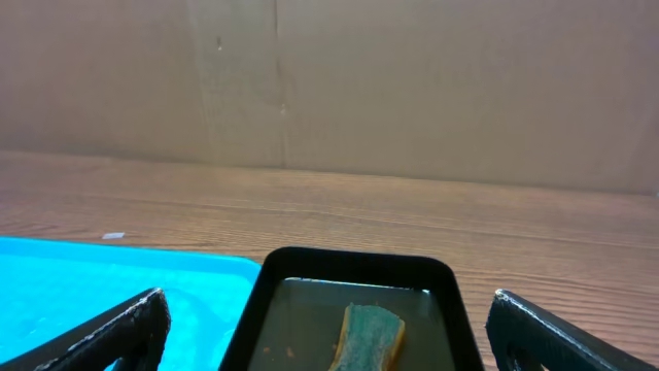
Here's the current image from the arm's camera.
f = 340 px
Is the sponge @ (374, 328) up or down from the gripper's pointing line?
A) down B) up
A) down
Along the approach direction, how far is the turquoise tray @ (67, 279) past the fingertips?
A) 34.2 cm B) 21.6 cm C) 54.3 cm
B) 21.6 cm
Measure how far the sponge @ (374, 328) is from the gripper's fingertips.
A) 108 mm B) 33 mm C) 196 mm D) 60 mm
C) 196 mm
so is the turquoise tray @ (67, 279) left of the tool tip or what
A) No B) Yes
B) Yes
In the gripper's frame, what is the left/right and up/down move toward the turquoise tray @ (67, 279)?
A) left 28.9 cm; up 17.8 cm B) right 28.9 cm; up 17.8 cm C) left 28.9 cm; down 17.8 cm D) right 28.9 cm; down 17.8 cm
C) left 28.9 cm; down 17.8 cm
